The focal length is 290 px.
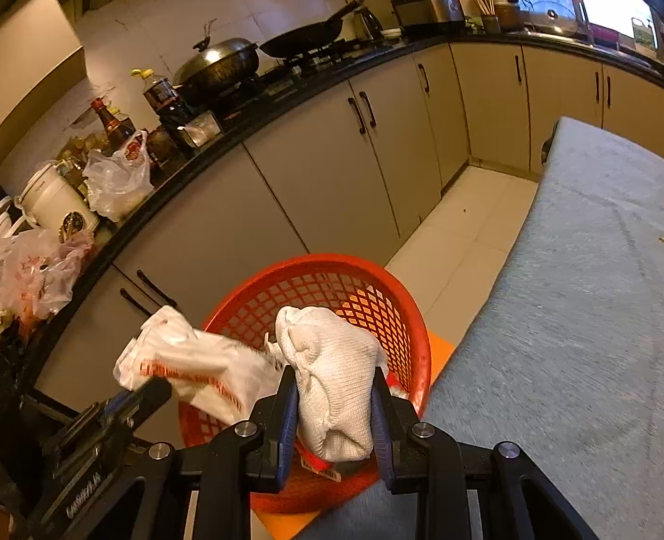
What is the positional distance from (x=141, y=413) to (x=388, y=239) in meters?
1.076

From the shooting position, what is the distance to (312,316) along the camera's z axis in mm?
119

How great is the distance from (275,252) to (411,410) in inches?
28.22

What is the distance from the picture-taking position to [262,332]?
0.933 feet

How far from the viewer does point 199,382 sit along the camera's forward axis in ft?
0.522

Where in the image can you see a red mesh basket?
(382, 304)

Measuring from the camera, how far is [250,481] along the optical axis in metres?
0.056

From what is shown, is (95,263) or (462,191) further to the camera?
(462,191)

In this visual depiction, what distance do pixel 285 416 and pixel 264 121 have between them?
67.7 cm

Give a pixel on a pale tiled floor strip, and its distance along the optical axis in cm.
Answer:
(467, 229), 118.2 cm

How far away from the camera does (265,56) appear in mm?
946

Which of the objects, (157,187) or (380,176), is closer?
(157,187)

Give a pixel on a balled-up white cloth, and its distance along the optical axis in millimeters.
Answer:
(331,374), 95 millimeters

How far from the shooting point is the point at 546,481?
0.134 feet

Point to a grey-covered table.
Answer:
[594,304]

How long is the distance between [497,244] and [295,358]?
120.8cm

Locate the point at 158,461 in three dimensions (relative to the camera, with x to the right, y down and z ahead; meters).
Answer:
(-0.043, 0.046, 0.049)

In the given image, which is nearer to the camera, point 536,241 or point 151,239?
point 536,241

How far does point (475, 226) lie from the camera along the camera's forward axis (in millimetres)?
1173

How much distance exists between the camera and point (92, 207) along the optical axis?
18.34 inches

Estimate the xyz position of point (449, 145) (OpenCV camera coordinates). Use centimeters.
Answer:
(56.1, -61.2, 122.5)
